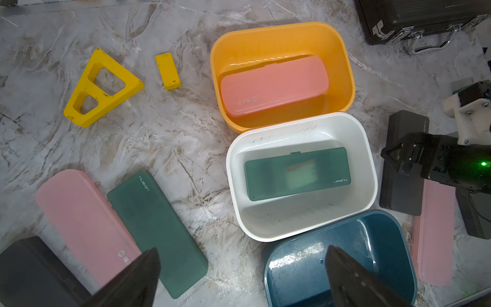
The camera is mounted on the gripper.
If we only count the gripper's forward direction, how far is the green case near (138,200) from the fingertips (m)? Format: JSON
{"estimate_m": 0.163}
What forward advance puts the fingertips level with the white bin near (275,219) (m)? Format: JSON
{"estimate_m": 0.176}
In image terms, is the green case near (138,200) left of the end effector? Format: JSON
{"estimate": true}
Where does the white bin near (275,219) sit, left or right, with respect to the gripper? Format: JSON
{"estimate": "right"}
